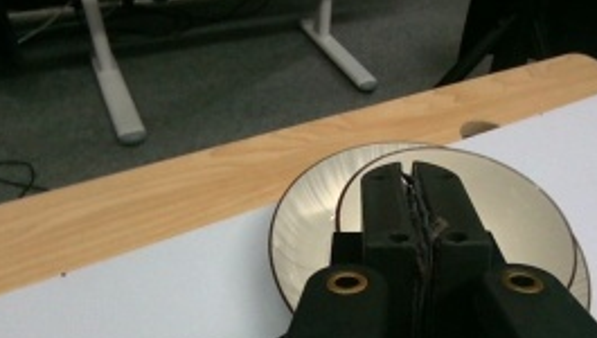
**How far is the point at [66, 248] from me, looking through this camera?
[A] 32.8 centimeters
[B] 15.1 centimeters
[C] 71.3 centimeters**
A

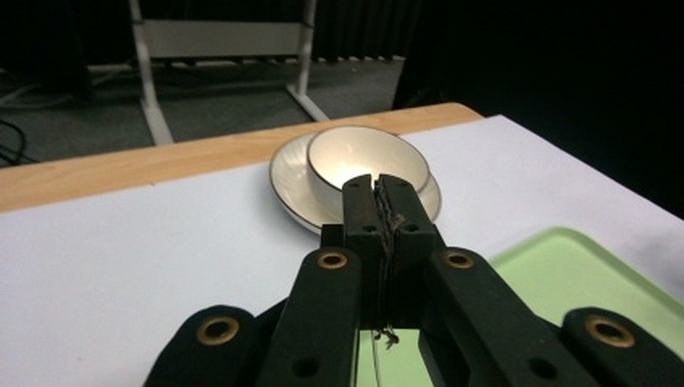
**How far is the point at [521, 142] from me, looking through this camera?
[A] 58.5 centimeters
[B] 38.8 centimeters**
A

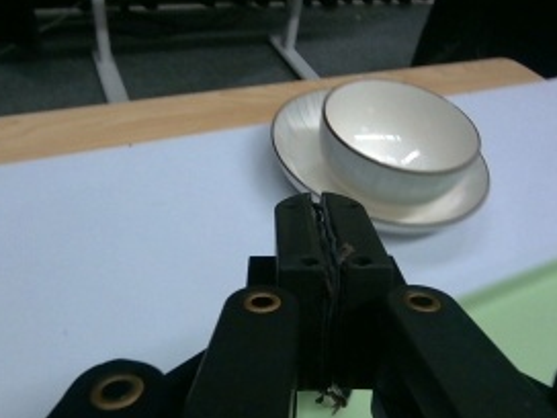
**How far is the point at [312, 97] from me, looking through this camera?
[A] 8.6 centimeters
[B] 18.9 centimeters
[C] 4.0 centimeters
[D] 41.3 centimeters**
D

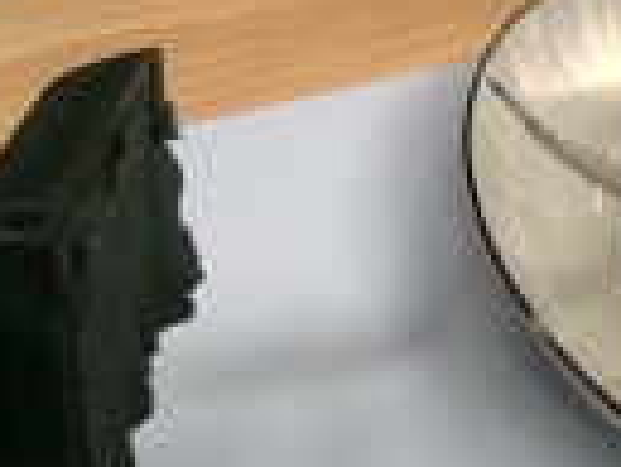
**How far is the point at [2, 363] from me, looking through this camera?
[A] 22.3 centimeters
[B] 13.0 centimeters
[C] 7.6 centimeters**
C

